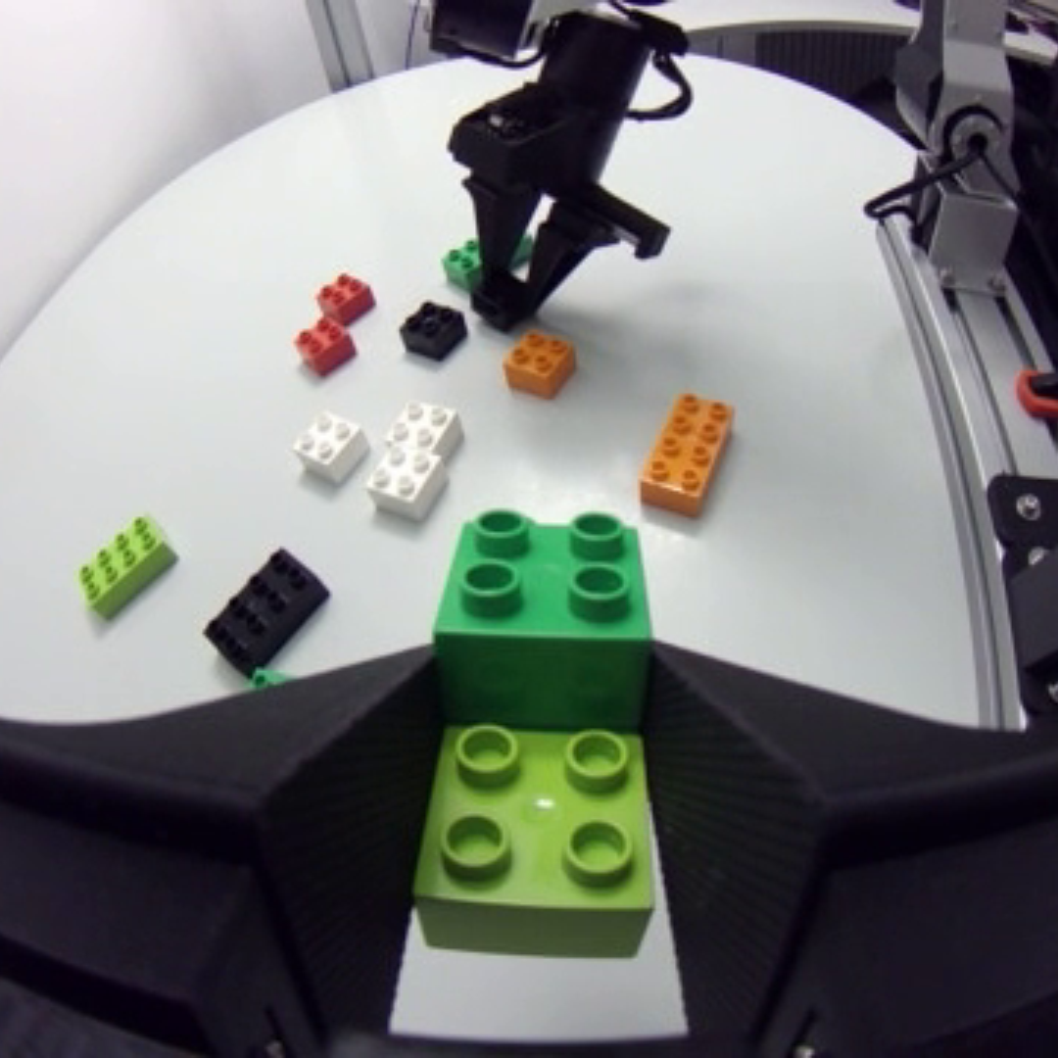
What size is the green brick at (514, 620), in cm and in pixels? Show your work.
True size ≈ 3.0 cm
Endpoints: (436, 618), (647, 625)
Apparent size = sqrt((647 - 436)^2 + (625 - 618)^2) = 211 px
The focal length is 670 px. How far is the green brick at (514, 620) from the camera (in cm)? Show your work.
Distance from the camera = focal length * true size / apparent size = 670 * 3.0 / 211 = 9.5 cm
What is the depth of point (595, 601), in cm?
9.3
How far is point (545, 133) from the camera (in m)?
0.32
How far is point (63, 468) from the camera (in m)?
0.43
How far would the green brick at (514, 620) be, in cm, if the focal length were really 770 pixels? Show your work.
Distance from the camera = focal length * true size / apparent size = 770 * 3.0 / 211 = 10.9 cm
